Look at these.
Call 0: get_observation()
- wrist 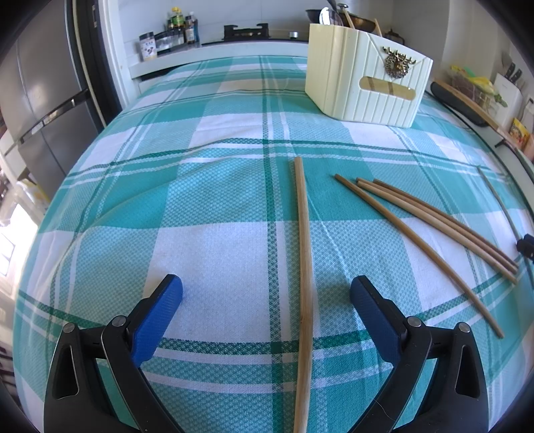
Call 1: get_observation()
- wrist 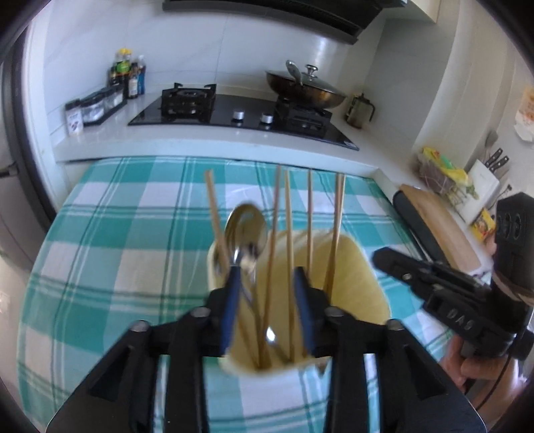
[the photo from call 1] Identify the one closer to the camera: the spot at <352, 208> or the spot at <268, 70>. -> spot at <352, 208>
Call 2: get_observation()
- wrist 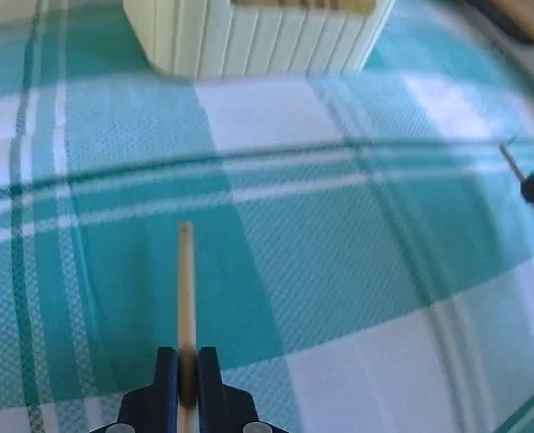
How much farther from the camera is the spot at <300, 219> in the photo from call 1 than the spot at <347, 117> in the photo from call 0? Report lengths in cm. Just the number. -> 18.7
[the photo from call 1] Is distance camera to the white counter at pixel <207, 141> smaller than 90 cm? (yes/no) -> yes
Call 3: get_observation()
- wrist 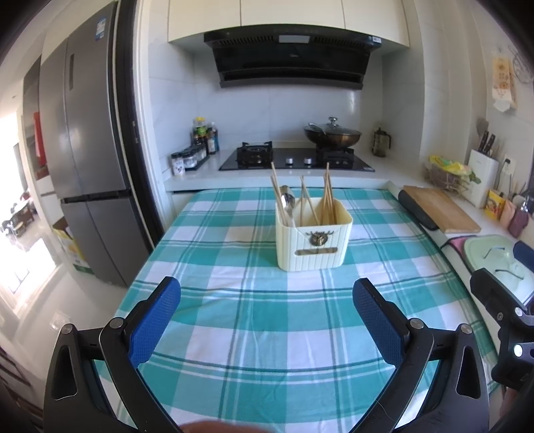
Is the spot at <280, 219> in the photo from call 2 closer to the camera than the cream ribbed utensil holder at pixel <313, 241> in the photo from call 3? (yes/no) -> yes
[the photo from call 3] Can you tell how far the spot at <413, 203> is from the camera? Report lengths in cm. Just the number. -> 61.4
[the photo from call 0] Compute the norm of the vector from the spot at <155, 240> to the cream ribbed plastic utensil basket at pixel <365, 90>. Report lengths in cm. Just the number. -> 27.3
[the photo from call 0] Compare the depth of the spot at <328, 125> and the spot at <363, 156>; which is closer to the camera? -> spot at <363, 156>
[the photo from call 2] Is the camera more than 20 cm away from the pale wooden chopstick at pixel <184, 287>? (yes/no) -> no
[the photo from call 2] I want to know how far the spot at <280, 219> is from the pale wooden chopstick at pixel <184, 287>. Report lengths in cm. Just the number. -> 5.9
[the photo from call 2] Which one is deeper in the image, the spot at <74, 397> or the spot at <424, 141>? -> spot at <424, 141>
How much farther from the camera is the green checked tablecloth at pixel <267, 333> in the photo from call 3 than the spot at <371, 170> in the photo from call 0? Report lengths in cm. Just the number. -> 16.4
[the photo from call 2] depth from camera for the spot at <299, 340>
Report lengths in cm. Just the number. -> 14.5
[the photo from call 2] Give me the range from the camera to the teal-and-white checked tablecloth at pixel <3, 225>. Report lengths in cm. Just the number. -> 13.3
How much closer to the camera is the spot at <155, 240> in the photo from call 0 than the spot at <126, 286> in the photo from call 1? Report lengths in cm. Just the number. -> 10.9
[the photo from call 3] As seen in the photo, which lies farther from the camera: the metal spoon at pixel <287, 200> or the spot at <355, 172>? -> spot at <355, 172>
